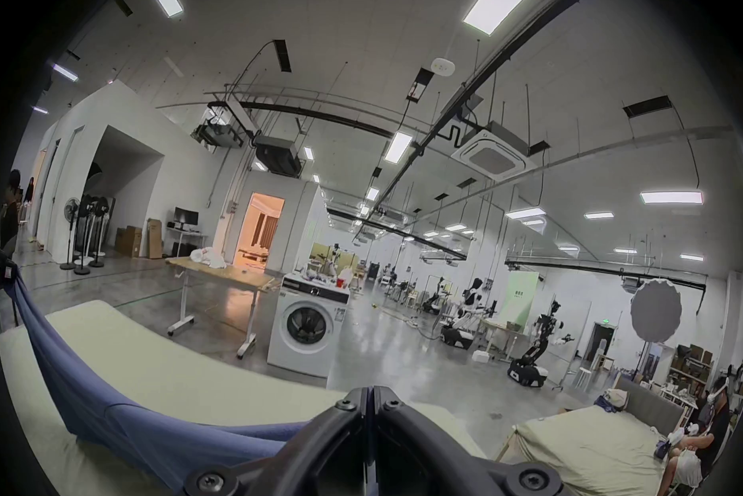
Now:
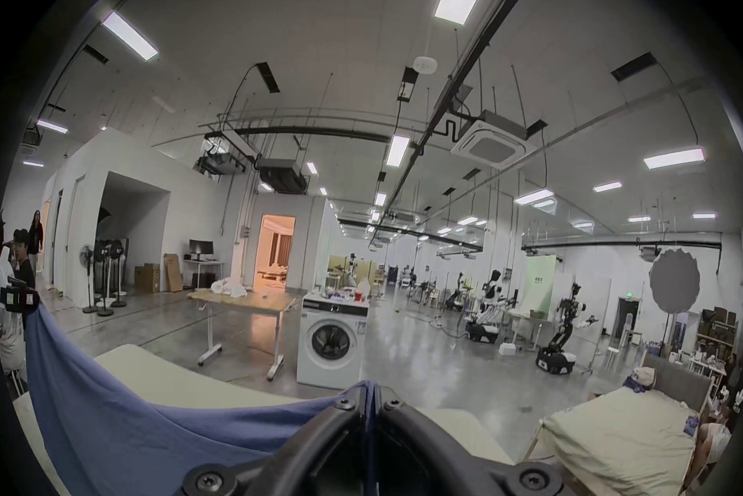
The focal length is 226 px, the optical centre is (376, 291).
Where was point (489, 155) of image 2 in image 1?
[488, 165]
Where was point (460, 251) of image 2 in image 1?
[443, 257]
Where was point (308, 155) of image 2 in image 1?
[307, 139]
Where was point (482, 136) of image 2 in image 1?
[485, 146]
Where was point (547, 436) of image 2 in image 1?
[519, 442]
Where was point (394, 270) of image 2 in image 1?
[376, 266]
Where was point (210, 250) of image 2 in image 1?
[194, 221]
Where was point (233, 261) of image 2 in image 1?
[216, 235]
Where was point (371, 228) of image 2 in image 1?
[358, 222]
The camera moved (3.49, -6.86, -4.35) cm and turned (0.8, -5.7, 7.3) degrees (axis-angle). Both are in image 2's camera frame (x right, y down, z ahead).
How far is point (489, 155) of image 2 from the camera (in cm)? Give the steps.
Match in image 1: (488, 165)
Lens distortion: too large to triangulate
Depth ≈ 286.2 cm
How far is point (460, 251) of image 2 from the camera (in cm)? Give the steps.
Match in image 1: (443, 257)
Lens distortion: small
Without the rotation = (443, 257) rotated by (-0.8, 5.7, -7.3) degrees = (463, 249)
Parallax in x = 463 − 460 = 3 px, too small to triangulate
Depth ≈ 796.1 cm
